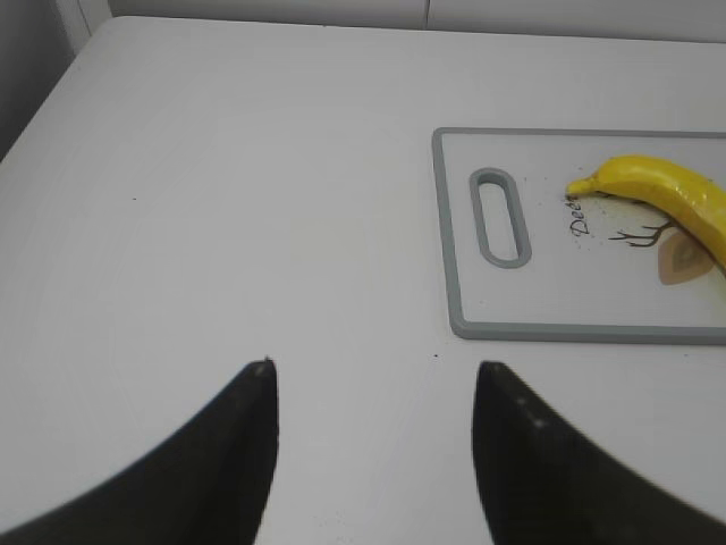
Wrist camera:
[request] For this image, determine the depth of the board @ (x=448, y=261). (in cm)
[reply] 42.6
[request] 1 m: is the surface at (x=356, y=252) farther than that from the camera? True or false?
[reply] false
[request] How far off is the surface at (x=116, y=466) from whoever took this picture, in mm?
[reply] 331
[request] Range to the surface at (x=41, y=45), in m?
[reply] 0.632
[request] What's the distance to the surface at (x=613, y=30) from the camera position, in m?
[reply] 0.660
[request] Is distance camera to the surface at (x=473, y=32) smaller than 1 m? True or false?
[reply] true
